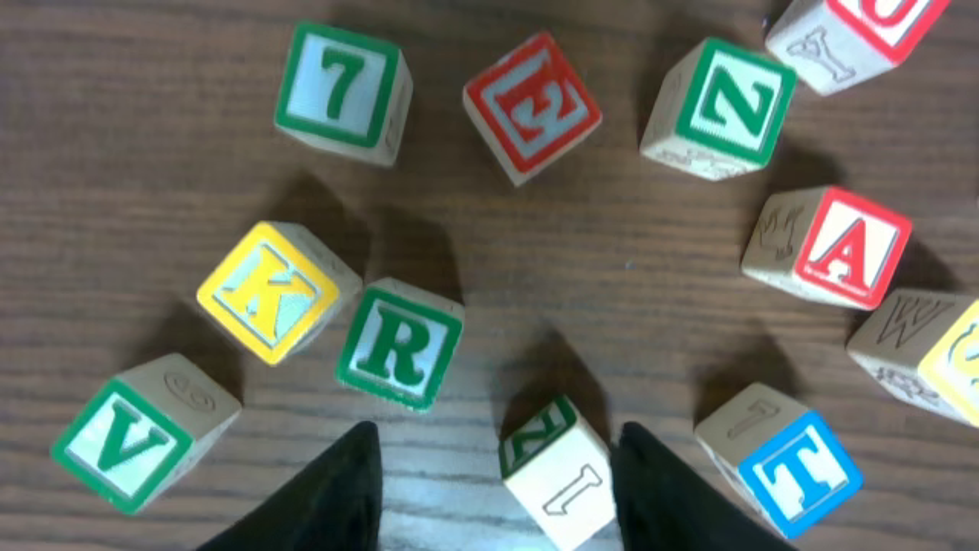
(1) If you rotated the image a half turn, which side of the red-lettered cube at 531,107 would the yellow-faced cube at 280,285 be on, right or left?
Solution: right
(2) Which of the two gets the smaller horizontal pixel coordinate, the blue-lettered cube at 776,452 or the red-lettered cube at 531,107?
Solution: the red-lettered cube
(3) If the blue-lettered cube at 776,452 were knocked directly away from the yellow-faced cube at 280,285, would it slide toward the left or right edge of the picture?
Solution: right
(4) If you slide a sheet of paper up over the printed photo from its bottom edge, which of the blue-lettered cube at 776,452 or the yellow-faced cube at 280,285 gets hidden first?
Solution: the blue-lettered cube
